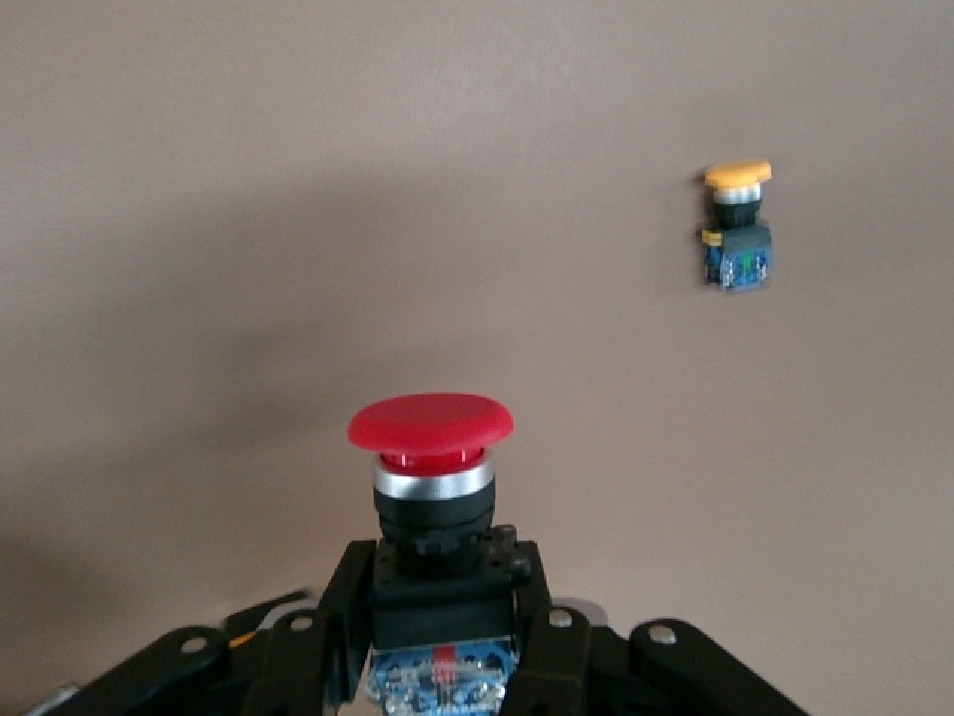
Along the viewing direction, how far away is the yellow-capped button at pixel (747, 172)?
about 13.9 inches
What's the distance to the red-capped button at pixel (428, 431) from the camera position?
about 5.2 inches
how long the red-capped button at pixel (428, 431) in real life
about 1.5 inches
